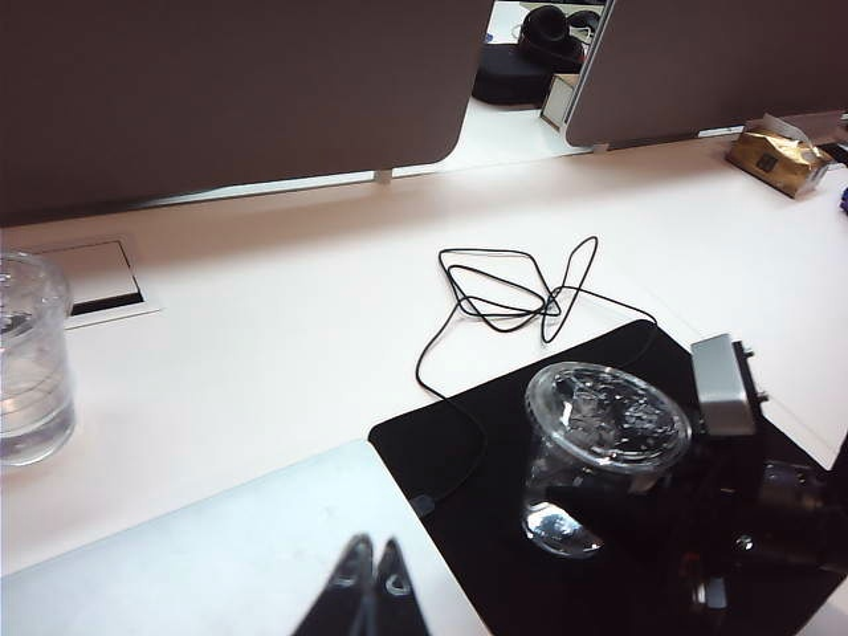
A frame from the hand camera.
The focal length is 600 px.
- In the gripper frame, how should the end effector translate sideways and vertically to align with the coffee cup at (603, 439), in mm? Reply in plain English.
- The alignment correction needed for the coffee cup at (603, 439) in the end effector's frame is 106 mm to the right and 154 mm down.
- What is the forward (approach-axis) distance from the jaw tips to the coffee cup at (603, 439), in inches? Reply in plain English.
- Counting only the direction the gripper points, the coffee cup at (603, 439) is ahead of the jaw tips by 8.3 in.
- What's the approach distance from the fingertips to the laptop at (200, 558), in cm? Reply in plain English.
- Along where the gripper points, the separation between its tips and the laptop at (200, 558) is 18.6 cm.
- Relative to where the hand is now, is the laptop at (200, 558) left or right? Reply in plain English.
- To grasp the laptop at (200, 558), the jaws have to slide left.
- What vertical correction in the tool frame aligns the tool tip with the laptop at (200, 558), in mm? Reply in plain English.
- The up/down offset of the laptop at (200, 558) from the tool axis, in the gripper's own frame, is 227 mm down.
